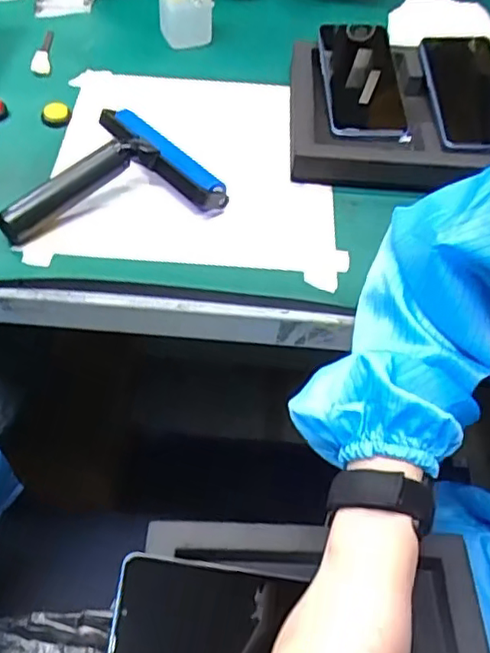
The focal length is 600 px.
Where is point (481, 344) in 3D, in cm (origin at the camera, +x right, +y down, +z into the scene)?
(13.9, 1.2, 36.7)

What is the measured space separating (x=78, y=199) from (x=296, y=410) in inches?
11.77

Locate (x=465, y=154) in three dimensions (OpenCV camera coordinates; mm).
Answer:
(203, -157, 591)

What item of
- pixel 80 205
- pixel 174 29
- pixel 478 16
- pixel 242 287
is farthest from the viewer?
pixel 478 16

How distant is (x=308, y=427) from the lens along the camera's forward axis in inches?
14.91

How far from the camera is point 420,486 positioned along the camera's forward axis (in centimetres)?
33.7

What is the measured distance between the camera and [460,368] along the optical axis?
0.357 m

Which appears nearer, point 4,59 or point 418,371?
point 418,371

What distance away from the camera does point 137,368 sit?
0.855m

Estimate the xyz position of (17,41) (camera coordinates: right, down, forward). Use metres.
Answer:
(-0.287, -0.356, 0.777)

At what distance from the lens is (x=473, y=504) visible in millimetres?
532

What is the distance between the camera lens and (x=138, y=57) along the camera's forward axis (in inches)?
32.14

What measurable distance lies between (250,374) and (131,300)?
40.0 centimetres

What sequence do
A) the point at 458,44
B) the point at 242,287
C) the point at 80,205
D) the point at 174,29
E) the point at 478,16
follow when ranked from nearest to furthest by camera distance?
the point at 242,287 → the point at 80,205 → the point at 458,44 → the point at 174,29 → the point at 478,16

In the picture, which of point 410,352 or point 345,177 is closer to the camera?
point 410,352

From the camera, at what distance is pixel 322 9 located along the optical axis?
0.840 metres

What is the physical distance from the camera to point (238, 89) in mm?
736

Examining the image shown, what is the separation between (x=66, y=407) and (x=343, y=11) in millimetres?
671

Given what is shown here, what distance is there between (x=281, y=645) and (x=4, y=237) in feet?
1.312

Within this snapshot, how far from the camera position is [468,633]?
0.383 m

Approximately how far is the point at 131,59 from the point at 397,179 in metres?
0.424

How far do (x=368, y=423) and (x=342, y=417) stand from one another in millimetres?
16

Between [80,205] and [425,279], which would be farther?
[80,205]
